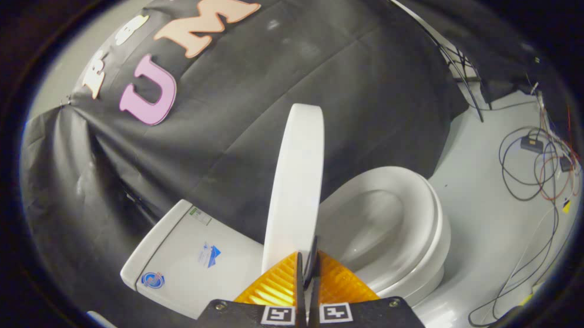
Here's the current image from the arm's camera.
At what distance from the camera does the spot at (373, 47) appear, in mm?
The camera is 523 mm from the spot at (373, 47).
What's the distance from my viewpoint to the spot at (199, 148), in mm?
It's about 700 mm away.
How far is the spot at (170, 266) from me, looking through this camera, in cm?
Its depth is about 27 cm.
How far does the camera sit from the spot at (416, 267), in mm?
Approximately 174 mm.
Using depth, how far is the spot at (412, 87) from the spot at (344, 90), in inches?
Just about 11 in.
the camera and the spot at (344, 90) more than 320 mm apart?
yes
